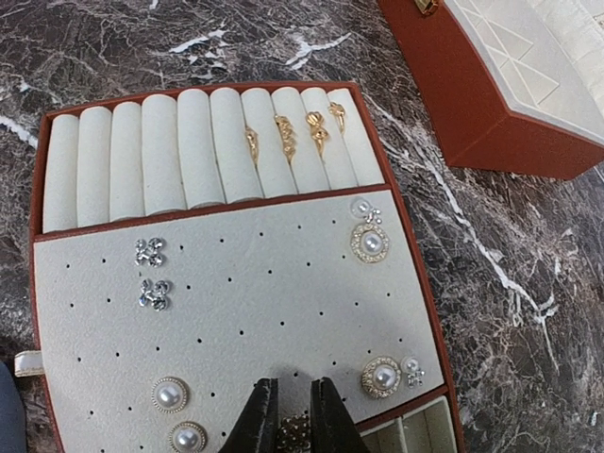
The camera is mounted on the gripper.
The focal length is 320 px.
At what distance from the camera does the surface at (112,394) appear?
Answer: 8.5 cm
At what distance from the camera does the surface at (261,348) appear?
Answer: 10.1 cm
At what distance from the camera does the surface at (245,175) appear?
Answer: 12.2 cm
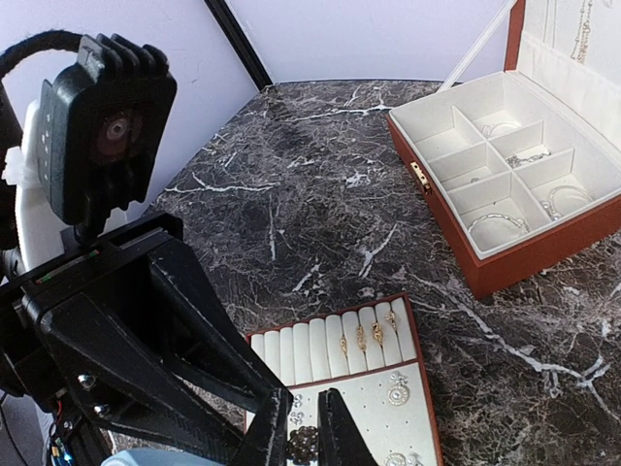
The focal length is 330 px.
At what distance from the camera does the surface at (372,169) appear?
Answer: 40.8 cm
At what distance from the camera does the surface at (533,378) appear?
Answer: 19.5 cm
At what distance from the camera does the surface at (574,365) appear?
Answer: 18.2 cm
